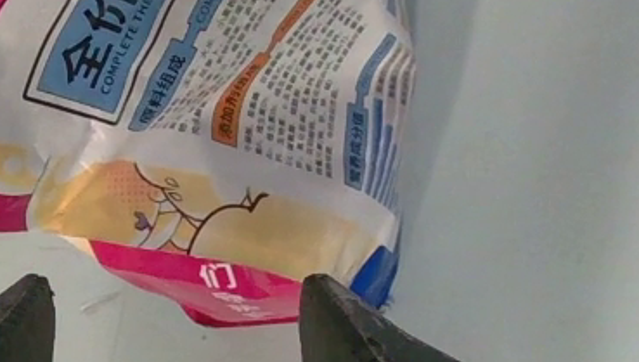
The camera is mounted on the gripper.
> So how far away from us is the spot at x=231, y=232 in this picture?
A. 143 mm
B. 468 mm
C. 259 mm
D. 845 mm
C
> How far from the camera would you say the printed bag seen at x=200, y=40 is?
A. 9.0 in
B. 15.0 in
A
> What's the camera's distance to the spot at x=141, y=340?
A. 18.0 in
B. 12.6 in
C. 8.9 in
A
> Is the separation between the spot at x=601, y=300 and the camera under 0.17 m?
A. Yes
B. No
B
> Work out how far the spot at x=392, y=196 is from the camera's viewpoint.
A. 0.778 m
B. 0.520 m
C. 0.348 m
C
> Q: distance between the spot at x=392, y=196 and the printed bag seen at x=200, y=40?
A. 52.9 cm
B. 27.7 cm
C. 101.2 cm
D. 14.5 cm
D
